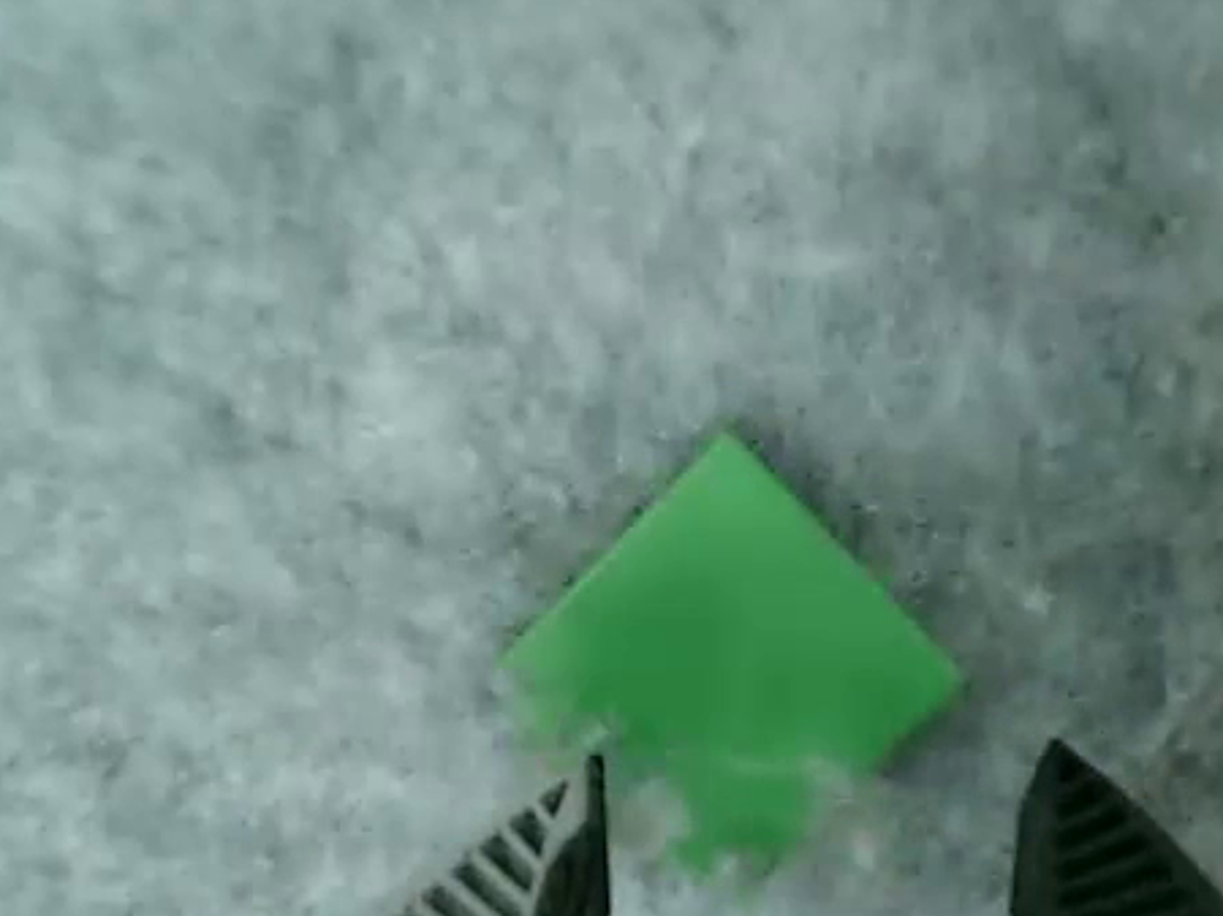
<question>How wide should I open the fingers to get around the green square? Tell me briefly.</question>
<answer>Probably around 3.4 centimetres.</answer>
